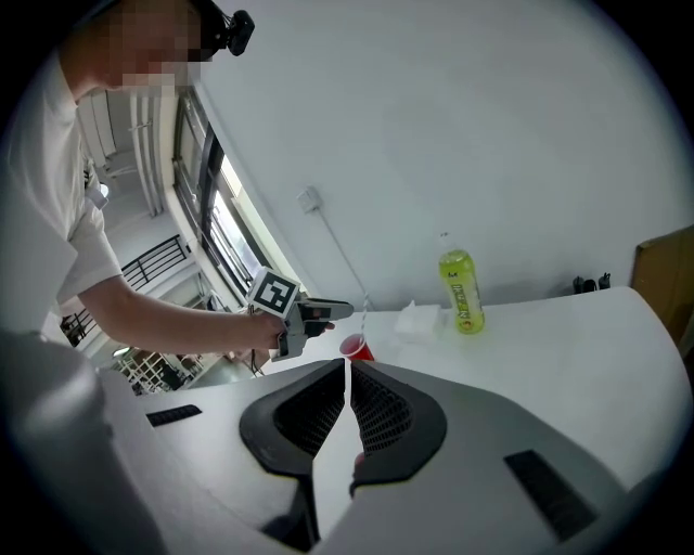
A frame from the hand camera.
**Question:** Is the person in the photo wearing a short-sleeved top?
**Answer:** Yes, the person is wearing a short-sleeved top.

**Question:** whether pixel x=244, y=285 is farther from the viewer than the small red cup near x=356, y=347
Yes or no?
**Answer:** Yes.

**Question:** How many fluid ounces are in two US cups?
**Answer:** 16 fluid ounces

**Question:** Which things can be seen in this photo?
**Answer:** In view are a person holding a gripper with a square black-and-white marker, a white table, a red cup, a bottle with yellow-green contents, a white object beside the bottle, a wall outlet with a cord, windows, and the black gripper fingers in front.

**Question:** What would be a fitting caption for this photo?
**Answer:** Using a hand-held gripper at a white table

